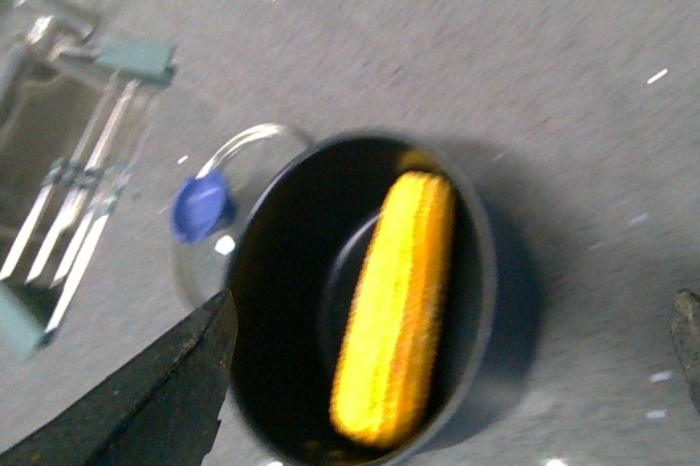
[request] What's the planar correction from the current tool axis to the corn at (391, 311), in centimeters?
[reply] left 1.2 / down 13.2
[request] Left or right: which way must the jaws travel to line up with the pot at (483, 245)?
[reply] right
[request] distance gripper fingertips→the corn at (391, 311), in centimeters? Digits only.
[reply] 19.0
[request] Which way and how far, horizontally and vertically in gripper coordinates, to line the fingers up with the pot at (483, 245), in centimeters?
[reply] right 2.8 / down 6.7
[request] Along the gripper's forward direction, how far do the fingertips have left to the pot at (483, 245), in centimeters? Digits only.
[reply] 10.8
